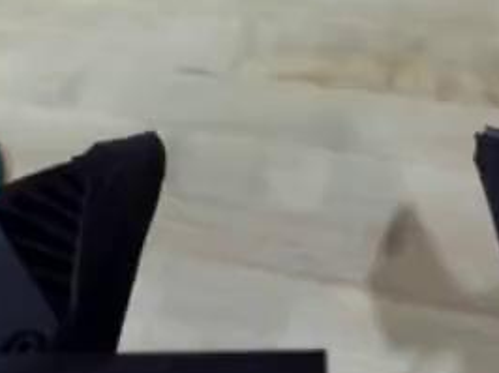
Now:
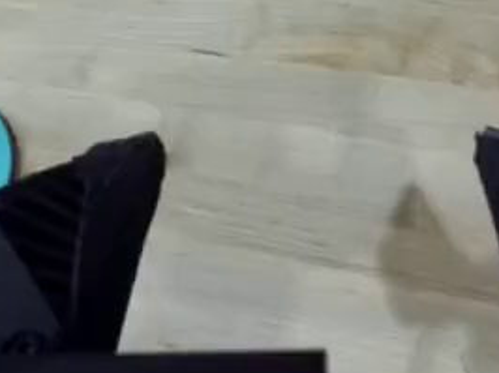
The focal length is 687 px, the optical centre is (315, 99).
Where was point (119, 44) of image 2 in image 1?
[108, 65]
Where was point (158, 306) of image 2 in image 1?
[147, 323]
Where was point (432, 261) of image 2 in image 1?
[421, 276]
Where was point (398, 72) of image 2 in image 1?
[385, 90]
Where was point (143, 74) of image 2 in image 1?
[132, 94]
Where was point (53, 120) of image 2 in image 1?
[39, 140]
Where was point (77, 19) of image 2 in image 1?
[67, 41]
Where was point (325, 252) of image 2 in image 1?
[314, 268]
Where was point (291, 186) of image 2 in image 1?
[280, 203]
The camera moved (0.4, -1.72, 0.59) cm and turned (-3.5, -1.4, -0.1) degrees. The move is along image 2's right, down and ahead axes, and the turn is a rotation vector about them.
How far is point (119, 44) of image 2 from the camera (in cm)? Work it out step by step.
Match in image 1: (108, 65)
Lens distortion: small
Without the rotation = (108, 65) rotated by (3.5, 1.4, 0.1) degrees = (125, 23)
Disparity in y = 23 − 44 = -21 px
Pixels from centre = 23 − 99 = -76 px
Depth = (focal length × move down − pixels from centre × move ahead) / disparity = (687 × (-1.72) − (-76) × 0.59) / (-21) = (-1181.64 − (-44.84)) / (-21) = -1136.8 / (-21) = 54.1 cm
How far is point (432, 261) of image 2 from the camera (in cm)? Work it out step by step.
Match in image 1: (421, 276)
Lens distortion: small
Without the rotation = (421, 276) rotated by (3.5, 1.4, 0.1) degrees = (436, 233)
Disparity in y = 233 − 261 = -28 px
Pixels from centre = 233 − 99 = 134 px
Depth = (focal length × move down − pixels from centre × move ahead) / disparity = (687 × (-1.72) − 134 × 0.59) / (-28) = (-1181.64 − 79.06) / (-28) = -1260.7 / (-28) = 45.0 cm
